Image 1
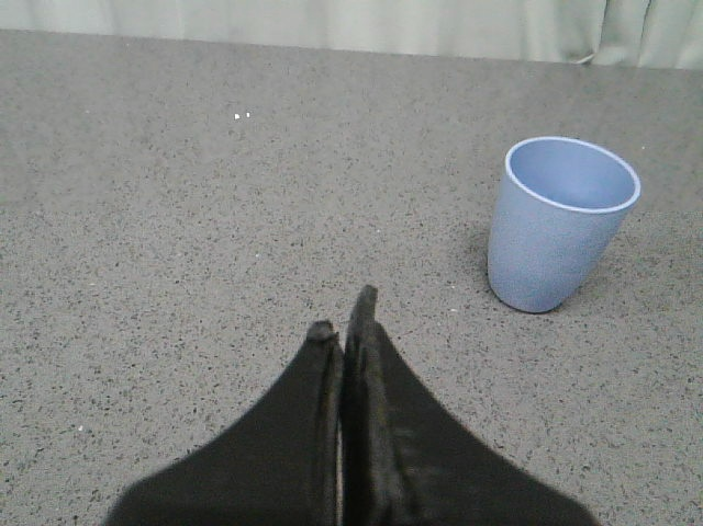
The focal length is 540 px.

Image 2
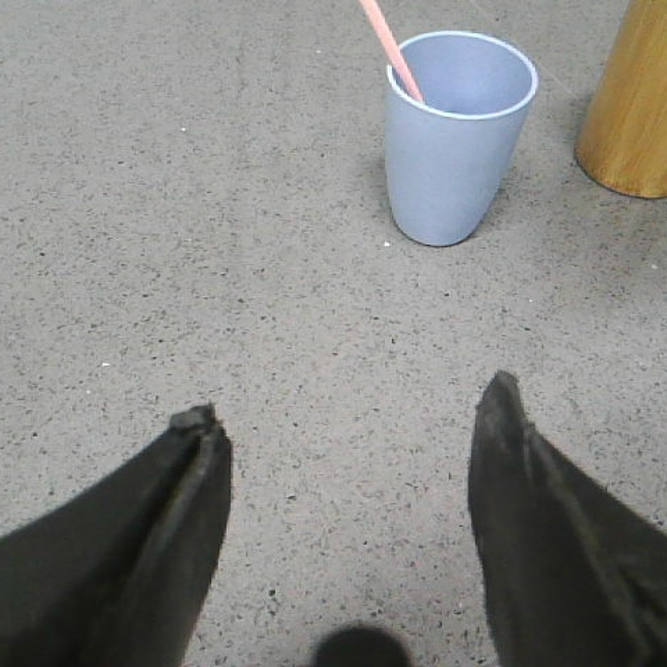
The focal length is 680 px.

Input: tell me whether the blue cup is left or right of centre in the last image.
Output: Right.
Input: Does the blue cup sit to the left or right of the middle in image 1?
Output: Right.
